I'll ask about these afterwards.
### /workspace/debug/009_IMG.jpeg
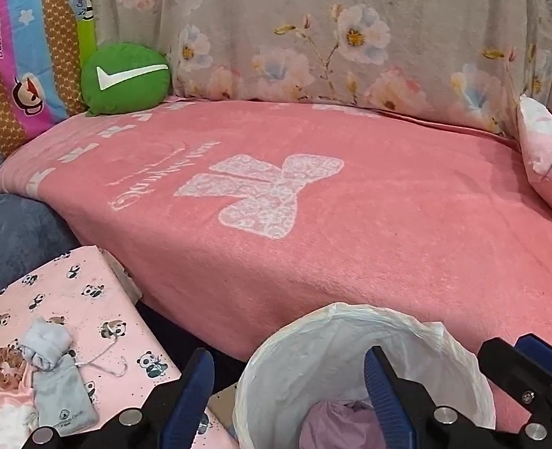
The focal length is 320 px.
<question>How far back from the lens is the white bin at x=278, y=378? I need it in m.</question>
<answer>0.334 meters</answer>
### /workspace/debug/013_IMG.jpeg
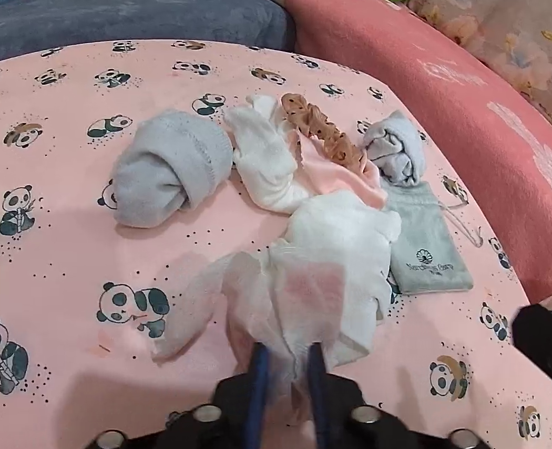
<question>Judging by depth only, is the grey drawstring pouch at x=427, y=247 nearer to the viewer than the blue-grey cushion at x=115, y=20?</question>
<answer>yes</answer>
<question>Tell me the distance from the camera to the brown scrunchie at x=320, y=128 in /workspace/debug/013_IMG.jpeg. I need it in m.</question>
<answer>0.203 meters</answer>
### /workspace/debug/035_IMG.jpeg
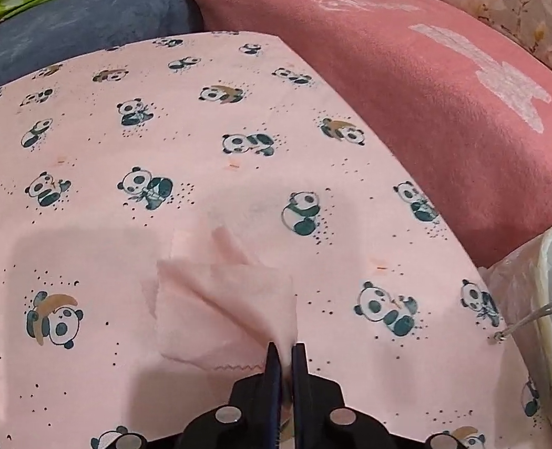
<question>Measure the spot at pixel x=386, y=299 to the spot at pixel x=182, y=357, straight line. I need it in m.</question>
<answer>0.106 meters</answer>
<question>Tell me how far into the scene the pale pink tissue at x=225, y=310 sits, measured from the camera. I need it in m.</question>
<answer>0.132 meters</answer>
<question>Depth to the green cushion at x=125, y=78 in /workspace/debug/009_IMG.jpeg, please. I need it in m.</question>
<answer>1.007 meters</answer>
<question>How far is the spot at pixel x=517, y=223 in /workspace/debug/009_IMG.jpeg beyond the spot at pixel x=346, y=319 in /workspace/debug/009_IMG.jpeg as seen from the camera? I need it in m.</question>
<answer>0.086 meters</answer>
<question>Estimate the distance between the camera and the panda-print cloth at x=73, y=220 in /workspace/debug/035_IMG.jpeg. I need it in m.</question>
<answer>0.159 meters</answer>
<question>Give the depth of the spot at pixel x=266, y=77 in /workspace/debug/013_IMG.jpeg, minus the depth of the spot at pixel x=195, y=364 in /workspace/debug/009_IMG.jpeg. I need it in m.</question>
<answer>0.195 meters</answer>
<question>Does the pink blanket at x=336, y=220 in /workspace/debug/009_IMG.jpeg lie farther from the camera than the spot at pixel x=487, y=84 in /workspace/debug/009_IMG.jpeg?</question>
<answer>no</answer>
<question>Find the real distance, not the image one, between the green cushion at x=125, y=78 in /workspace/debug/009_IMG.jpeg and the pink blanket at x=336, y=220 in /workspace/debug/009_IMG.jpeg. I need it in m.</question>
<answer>1.001 meters</answer>
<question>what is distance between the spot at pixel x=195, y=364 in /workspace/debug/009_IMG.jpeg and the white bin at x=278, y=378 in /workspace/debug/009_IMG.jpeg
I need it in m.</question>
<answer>0.264 meters</answer>
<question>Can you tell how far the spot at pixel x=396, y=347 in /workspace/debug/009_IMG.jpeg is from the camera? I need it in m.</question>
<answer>0.343 meters</answer>
